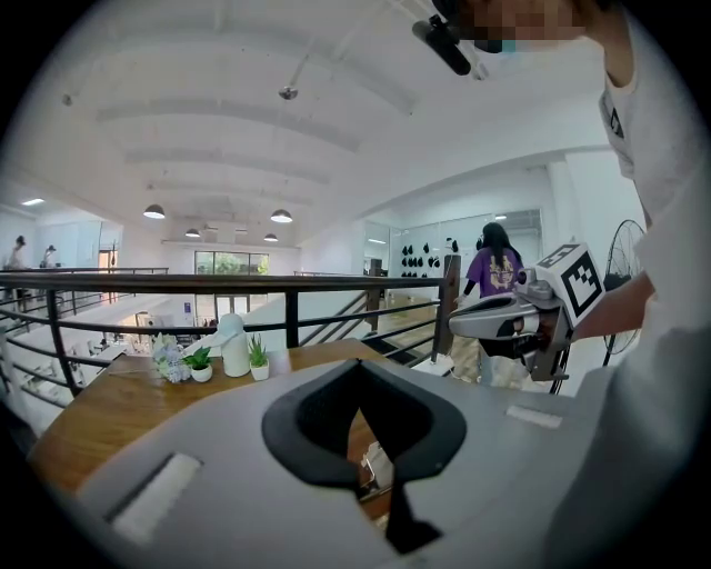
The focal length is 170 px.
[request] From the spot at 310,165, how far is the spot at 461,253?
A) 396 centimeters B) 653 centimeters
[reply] A) 396 centimeters
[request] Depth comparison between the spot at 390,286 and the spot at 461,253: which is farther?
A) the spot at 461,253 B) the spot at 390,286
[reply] A) the spot at 461,253
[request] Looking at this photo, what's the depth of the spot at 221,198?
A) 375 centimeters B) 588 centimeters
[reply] A) 375 centimeters
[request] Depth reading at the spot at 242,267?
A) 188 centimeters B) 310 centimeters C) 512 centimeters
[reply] C) 512 centimeters
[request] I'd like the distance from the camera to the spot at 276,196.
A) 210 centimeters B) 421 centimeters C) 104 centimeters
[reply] B) 421 centimeters
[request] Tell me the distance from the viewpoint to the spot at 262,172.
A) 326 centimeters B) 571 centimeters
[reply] A) 326 centimeters
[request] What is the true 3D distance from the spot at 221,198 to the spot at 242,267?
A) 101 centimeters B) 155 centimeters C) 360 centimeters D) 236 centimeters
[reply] D) 236 centimeters
